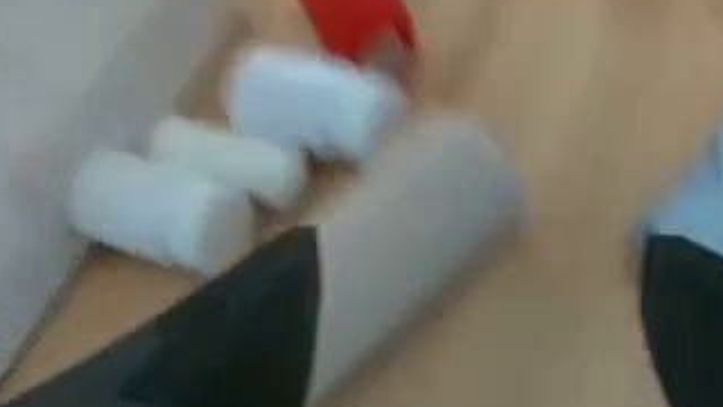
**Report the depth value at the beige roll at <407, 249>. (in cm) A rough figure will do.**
Approximately 27 cm.

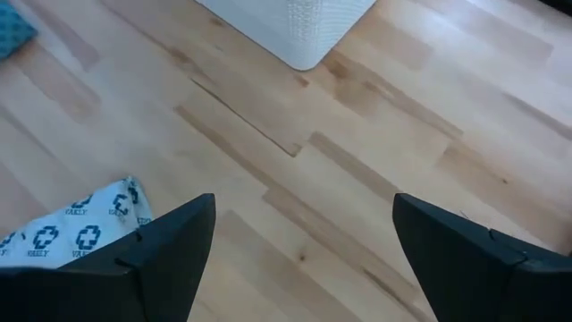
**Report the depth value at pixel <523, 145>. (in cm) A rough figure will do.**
Approximately 32 cm.

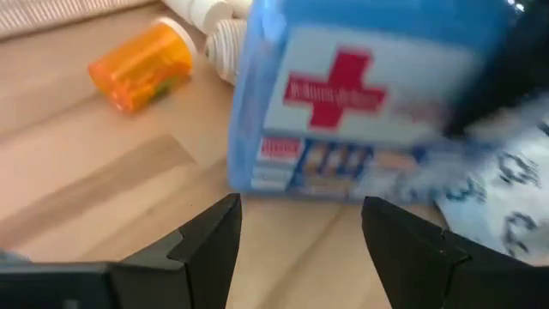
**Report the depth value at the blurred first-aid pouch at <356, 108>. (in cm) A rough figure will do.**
Approximately 13 cm.

